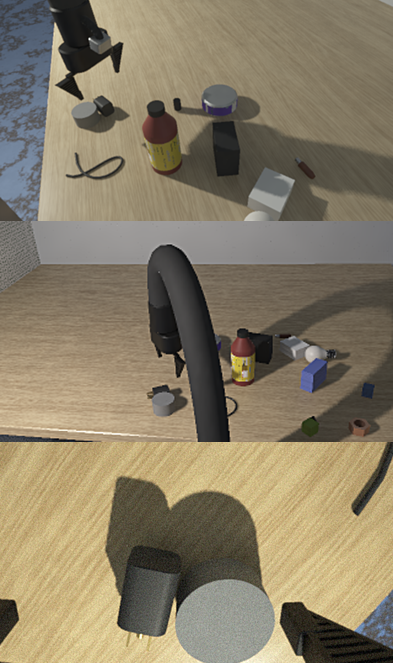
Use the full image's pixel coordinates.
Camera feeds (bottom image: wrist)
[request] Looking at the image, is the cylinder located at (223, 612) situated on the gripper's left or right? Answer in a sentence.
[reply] Relative to my fingers, the cylinder located at (223, 612) is on my right.
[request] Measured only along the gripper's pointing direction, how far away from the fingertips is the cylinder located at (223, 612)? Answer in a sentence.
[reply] The remaining forward travel before the fingers are even with the cylinder located at (223, 612) is 6.0 centimetres.
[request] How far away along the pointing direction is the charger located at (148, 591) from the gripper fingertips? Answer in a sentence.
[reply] Along the tool axis, the charger located at (148, 591) sits beyond the tool tip by 6.0 centimetres.
